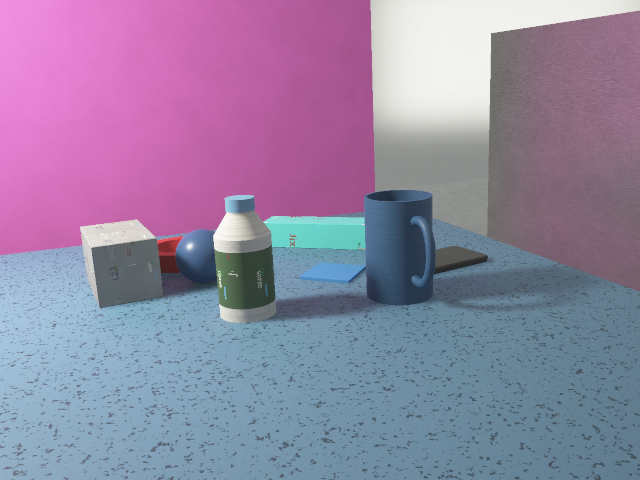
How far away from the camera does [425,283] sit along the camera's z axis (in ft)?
2.09

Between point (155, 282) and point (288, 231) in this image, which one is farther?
point (288, 231)

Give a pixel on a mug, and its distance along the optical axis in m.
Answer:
(399,246), 0.651 m

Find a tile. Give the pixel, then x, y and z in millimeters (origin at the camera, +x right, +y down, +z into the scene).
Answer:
(333, 272), at (17, 41, 780)

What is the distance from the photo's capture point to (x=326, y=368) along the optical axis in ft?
1.73

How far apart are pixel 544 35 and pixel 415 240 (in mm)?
589

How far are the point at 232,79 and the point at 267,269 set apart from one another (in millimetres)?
637

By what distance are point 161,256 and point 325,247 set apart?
23.3 centimetres

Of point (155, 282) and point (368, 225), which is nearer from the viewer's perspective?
point (368, 225)

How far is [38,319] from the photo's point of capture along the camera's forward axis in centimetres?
67.6

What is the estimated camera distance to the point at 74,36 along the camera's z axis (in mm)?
1066

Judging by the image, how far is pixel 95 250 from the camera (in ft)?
2.25

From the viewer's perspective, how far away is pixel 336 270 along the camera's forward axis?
2.585 ft

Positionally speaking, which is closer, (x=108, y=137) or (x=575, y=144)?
(x=575, y=144)

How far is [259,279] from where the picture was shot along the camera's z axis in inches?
24.85

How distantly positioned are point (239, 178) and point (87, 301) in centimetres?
53.7

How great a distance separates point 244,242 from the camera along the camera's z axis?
2.024 ft

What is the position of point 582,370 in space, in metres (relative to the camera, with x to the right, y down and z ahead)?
(0.211, 0.105, 0.502)

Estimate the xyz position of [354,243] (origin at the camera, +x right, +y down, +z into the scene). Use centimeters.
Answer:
(4.9, 0.5, 89.2)
